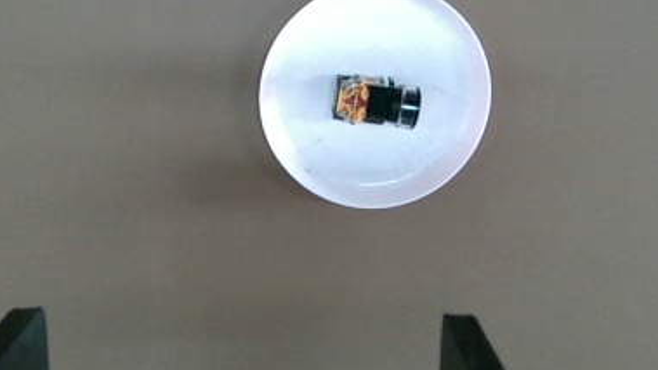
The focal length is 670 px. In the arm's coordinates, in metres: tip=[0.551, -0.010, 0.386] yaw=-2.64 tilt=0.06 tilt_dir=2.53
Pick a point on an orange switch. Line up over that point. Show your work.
Orange switch: at (375, 105)
Where the gripper would land: (264, 84)
Gap right in the picture ≈ 0.087 m
Gap up in the picture ≈ -0.016 m
Picture right, in the arm's axes = (cos(yaw), sin(yaw)) = (cos(-2.64), sin(-2.64)) = (-0.877, -0.481)
Picture up, in the arm's axes = (-sin(yaw), cos(yaw)) = (0.481, -0.877)
Move = gap right × picture right + gap up × picture up = 0.087 × (-0.877, -0.481) + (-0.016) × (0.481, -0.877) = (-0.084, -0.028) m
Goal = tip + move = (0.551, -0.010) + (-0.084, -0.028) = (0.467, -0.038) m
Length of the move = √((-0.084)² + (-0.028)²) = 0.089 m
Lined up before the move (within 0.02 m)? 0.089 ≥ 0.02, so no
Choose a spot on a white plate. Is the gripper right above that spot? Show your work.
White plate: at (325, 160)
Where the gripper would land: (264, 84)
Gap right in the picture ≈ 0.050 m
Gap up in the picture ≈ -0.067 m
Picture right, in the arm's axes = (cos(yaw), sin(yaw)) = (cos(-2.64), sin(-2.64)) = (-0.877, -0.481)
Picture up, in the arm's axes = (-sin(yaw), cos(yaw)) = (0.481, -0.877)
Move = gap right × picture right + gap up × picture up = 0.050 × (-0.877, -0.481) + (-0.067) × (0.481, -0.877) = (-0.076, 0.035) m
Goal = tip + move = (0.551, -0.010) + (-0.076, 0.035) = (0.475, 0.025) m
Length of the move = √((-0.076)² + 0.035²) = 0.084 m
Lined up (within 0.02 m)? 0.084 ≥ 0.02, so no
